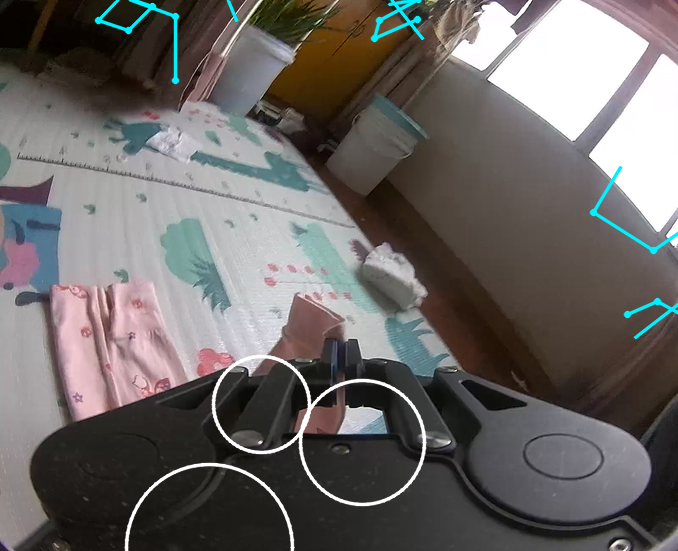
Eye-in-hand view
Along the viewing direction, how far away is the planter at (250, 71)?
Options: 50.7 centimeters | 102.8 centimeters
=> 102.8 centimeters
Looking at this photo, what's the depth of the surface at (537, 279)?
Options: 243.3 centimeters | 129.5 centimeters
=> 129.5 centimeters
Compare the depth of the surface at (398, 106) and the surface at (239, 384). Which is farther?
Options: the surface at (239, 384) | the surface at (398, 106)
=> the surface at (398, 106)
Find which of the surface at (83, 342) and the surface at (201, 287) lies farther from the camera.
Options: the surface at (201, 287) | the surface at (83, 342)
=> the surface at (201, 287)
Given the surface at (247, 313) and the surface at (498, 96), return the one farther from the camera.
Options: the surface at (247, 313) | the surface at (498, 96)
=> the surface at (498, 96)
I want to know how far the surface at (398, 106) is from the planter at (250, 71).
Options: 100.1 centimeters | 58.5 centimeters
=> 100.1 centimeters
